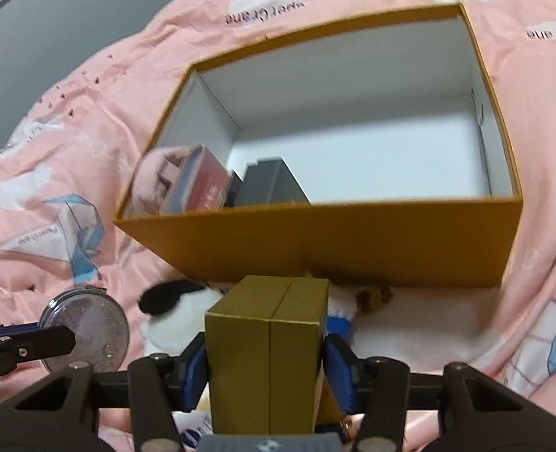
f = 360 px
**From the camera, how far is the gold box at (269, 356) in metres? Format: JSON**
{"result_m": 0.118}

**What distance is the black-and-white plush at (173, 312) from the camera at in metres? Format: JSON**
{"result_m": 0.262}

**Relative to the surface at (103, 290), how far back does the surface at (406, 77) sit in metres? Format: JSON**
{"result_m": 0.123}

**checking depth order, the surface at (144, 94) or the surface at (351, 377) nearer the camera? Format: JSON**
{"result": "surface at (351, 377)"}

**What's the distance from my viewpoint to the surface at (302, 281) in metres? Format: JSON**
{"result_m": 0.156}

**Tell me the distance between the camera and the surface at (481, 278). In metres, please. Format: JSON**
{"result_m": 0.241}

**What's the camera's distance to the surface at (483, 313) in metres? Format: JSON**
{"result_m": 0.240}

